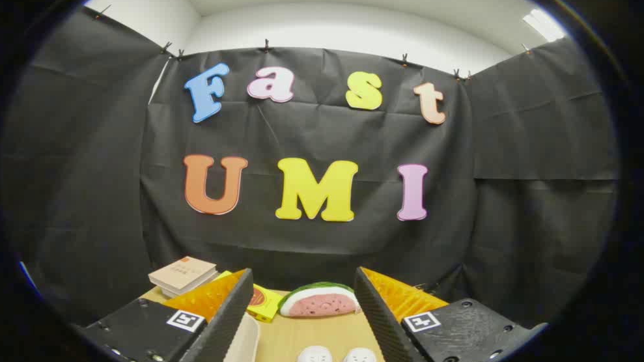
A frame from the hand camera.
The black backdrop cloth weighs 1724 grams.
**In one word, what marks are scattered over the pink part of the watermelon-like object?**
Specks

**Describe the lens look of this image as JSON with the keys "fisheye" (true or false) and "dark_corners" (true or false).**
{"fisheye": true, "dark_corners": true}

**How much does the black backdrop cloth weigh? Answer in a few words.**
1724 grams

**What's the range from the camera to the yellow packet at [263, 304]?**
Its depth is about 22.9 inches.

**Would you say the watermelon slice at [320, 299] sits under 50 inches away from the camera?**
yes

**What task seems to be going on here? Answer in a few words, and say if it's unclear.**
Unclear; gripper open above a table

